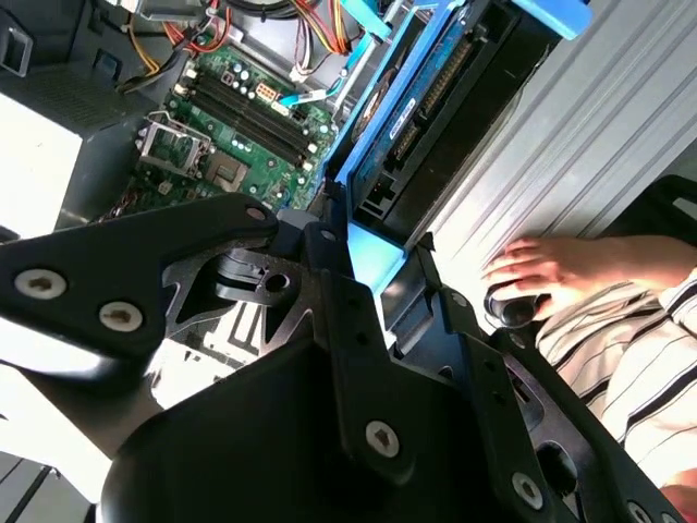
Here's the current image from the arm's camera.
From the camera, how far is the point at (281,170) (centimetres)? about 48.9 cm
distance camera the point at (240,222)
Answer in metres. about 0.101 m
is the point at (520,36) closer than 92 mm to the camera no
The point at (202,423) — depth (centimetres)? about 6.1 cm
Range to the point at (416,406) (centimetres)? about 8.1 cm
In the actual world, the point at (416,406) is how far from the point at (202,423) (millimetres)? about 40 mm
